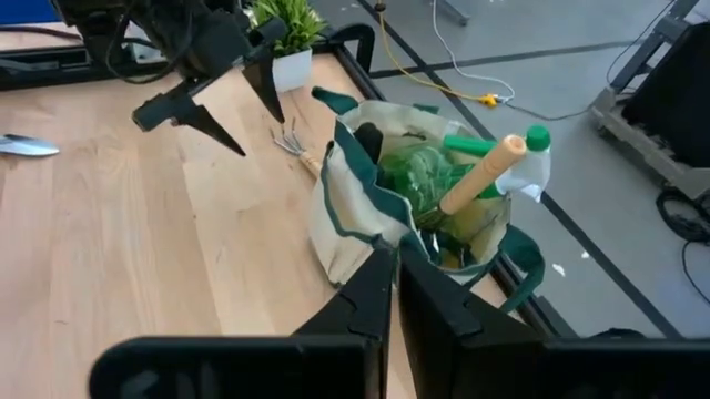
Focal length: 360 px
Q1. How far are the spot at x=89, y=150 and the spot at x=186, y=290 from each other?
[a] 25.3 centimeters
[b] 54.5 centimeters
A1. [a]

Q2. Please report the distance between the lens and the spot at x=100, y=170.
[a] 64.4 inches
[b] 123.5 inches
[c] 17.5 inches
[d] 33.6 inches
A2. [c]

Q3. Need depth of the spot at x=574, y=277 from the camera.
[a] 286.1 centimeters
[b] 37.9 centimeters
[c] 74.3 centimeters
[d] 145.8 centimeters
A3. [d]

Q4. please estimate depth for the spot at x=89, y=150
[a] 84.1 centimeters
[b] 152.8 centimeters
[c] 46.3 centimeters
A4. [c]

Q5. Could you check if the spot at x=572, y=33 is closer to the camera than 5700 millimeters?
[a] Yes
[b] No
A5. [a]

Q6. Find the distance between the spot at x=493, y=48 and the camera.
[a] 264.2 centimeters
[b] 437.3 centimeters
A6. [a]

